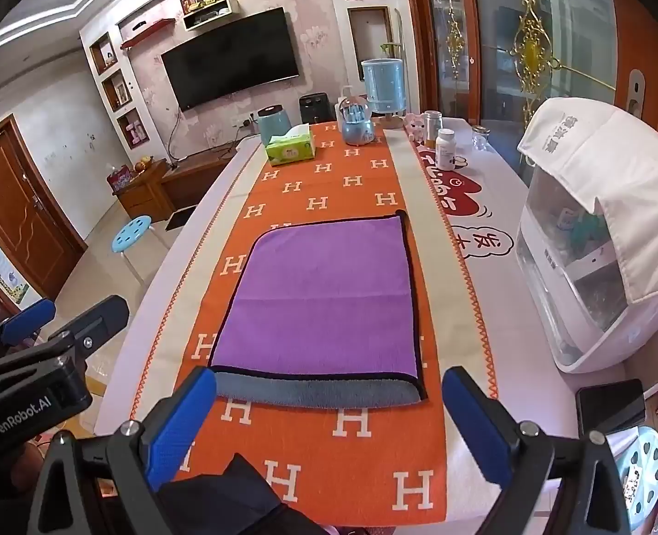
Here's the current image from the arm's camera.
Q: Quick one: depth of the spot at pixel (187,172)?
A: 7.0 feet.
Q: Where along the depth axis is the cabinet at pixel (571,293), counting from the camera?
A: 0.7 feet.
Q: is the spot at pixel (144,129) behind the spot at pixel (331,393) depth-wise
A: Yes.
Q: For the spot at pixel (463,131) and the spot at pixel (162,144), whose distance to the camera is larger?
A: The spot at pixel (162,144).
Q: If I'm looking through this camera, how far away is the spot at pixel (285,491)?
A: 0.8 feet.
